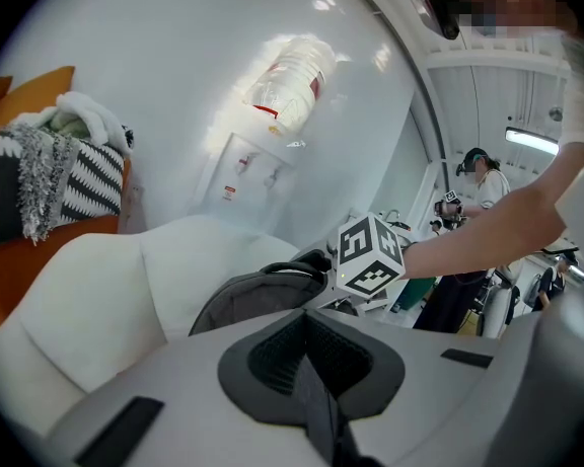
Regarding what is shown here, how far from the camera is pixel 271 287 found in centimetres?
22.4

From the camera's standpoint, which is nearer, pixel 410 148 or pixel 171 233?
pixel 171 233

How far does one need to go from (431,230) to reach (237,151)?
3.818 meters

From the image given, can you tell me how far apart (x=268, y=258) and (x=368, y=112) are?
1.289m

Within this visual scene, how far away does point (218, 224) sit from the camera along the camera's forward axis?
1.141ft

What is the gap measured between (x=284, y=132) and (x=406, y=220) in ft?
8.701

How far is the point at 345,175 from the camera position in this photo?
1017 millimetres

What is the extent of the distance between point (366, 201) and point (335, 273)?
47.78 inches

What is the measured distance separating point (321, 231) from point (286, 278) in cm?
90.8

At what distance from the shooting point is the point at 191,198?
0.641m

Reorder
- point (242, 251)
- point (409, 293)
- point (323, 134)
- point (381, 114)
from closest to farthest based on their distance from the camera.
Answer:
1. point (242, 251)
2. point (323, 134)
3. point (381, 114)
4. point (409, 293)

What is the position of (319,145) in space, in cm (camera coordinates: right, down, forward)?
(16.4, -53.8, 84.4)

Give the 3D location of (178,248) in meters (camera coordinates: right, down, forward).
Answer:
(-0.226, 0.030, 0.269)

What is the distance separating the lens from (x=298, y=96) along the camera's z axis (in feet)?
1.467

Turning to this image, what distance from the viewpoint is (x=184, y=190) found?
2.021 feet

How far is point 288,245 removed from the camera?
0.470 meters

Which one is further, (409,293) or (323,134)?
(409,293)

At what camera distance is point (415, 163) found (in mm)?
1765

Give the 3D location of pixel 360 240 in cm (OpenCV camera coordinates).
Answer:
(8.4, 0.9, 17.6)

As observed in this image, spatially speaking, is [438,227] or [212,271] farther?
[438,227]

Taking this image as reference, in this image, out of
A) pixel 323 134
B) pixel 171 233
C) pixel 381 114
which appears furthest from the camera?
pixel 381 114

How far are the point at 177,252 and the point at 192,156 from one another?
1.772 ft

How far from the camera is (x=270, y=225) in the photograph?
556 millimetres
